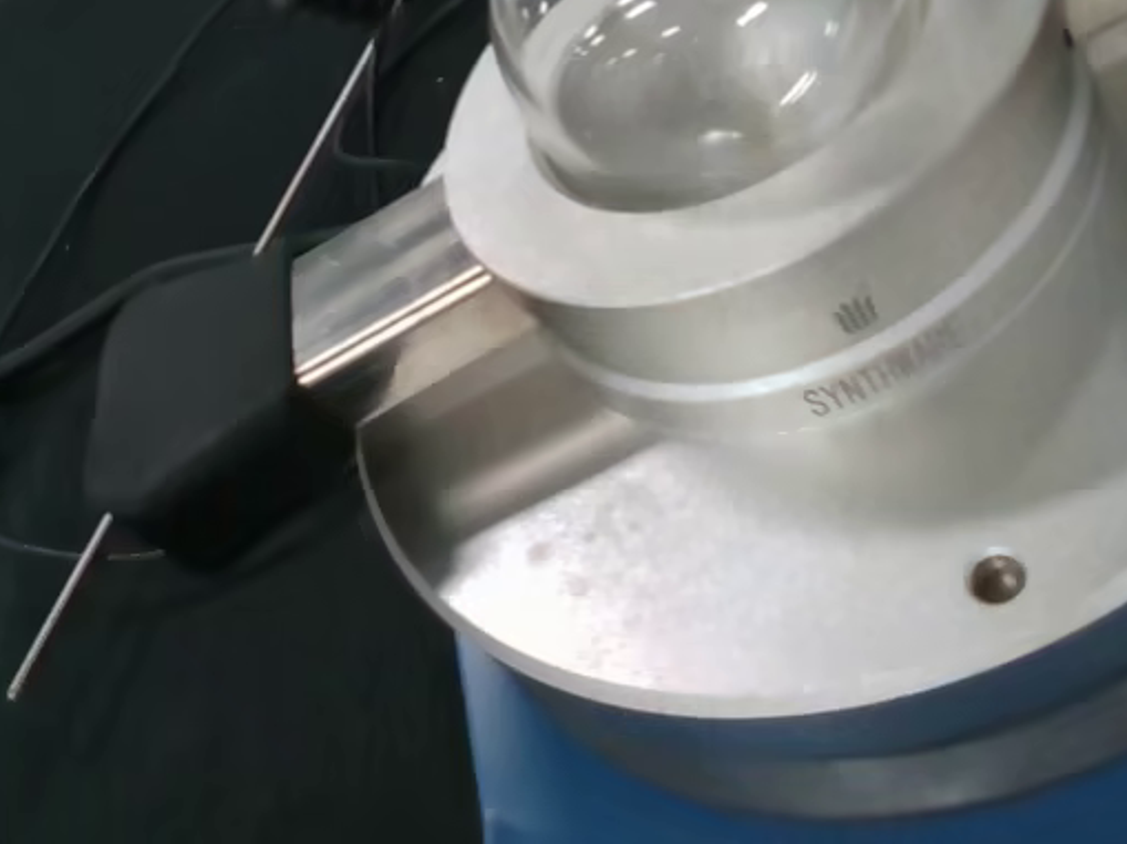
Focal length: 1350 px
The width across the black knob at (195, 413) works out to 3.0 cm.
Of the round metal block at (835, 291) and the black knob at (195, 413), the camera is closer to the round metal block.
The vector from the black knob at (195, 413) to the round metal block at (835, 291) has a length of 8.4 cm.
